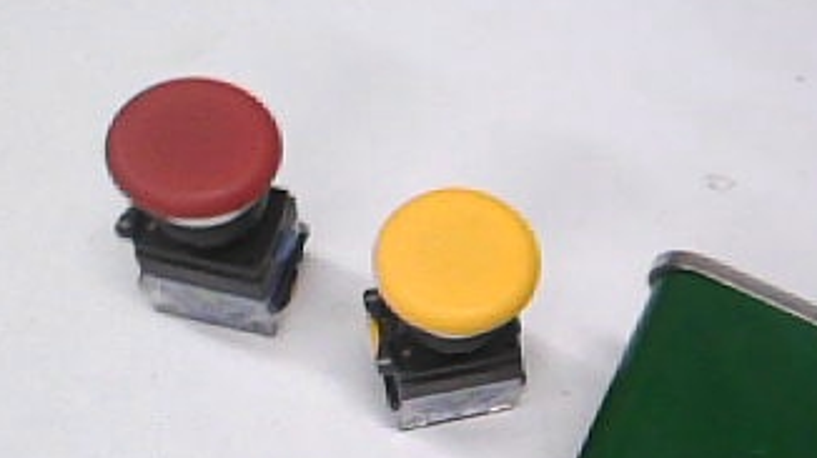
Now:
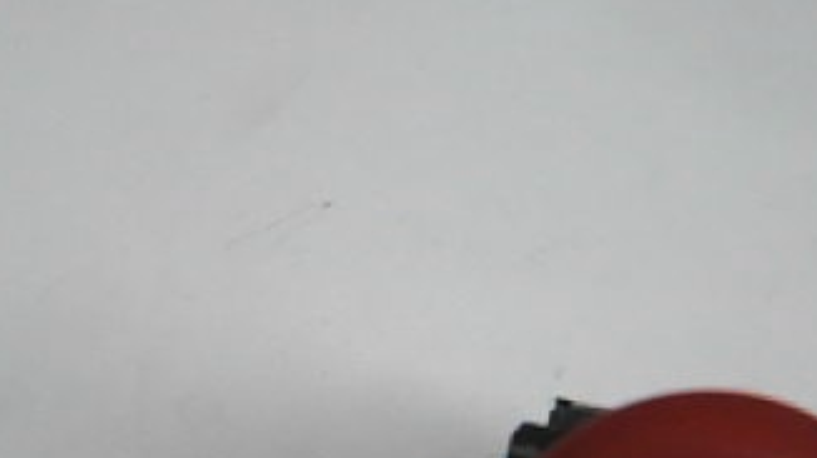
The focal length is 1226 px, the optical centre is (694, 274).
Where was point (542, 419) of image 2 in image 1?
hidden
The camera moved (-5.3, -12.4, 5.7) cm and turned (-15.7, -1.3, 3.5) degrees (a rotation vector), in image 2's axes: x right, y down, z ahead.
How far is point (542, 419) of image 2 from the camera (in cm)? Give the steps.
In image 1: hidden, so can't triangulate
Depth: about 29.2 cm
